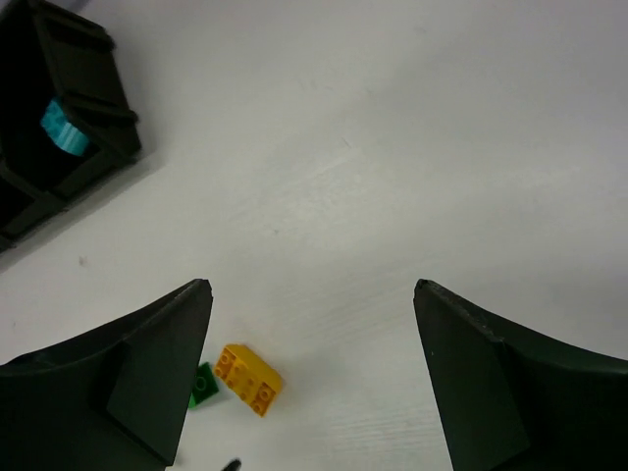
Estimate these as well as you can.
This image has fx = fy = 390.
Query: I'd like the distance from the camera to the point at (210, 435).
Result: About 379 mm from the camera.
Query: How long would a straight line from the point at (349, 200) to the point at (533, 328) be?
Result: It comes to 151 mm.
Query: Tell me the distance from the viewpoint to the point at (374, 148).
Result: Roughly 286 mm from the viewpoint.
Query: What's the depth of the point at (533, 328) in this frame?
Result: I'd estimate 245 mm.
